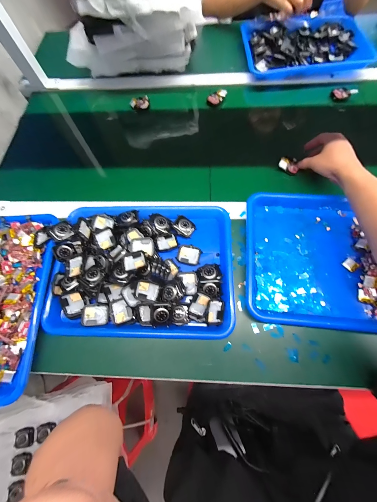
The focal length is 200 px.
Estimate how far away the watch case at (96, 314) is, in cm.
36.7
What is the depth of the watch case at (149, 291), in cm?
35.2
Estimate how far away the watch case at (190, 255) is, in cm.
39.5
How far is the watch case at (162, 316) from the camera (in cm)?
34.0
